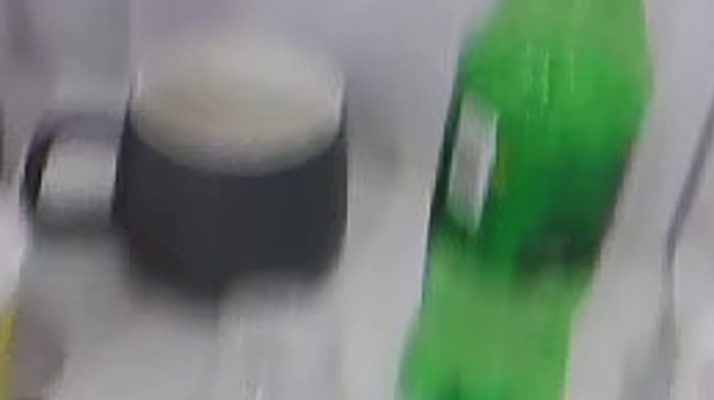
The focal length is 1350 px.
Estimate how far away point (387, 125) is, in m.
0.599
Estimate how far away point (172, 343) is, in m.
0.464
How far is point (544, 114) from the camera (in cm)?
38.1
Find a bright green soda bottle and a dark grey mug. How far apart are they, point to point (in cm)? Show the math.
Bright green soda bottle: pixel (552, 89), depth ≈ 38.0 cm
Dark grey mug: pixel (227, 139), depth ≈ 46.9 cm
Gap in the image plane ≈ 10.9 cm
Depth gap = 46.9 - 38.0 = 8.9 cm
Total distance = √(gap in the image plane² + depth gap²) = √(10.9² + 8.9²) = 14.1 cm
